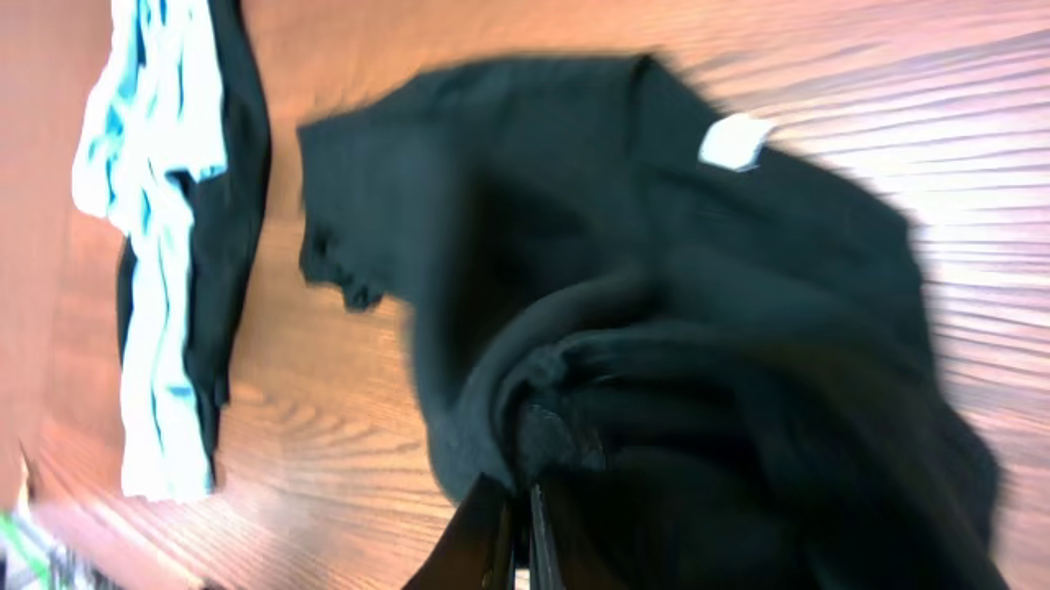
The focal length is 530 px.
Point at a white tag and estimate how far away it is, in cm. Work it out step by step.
Pixel: (739, 133)
Edges: (706, 133), (759, 148)
Apparent span = √((759 - 706)² + (148 - 133)²) = 55 px
Actual span ≈ 3.2 cm
Distance = focal length × actual span / apparent span = 530 × 3.2 / 55 = 30.8 cm
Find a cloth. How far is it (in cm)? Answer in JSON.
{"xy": [785, 407], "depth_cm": 24.3}
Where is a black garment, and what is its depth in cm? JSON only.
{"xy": [227, 197], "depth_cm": 51.8}
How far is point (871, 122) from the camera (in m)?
0.28
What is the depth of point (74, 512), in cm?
66.8
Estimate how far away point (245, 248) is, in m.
0.52
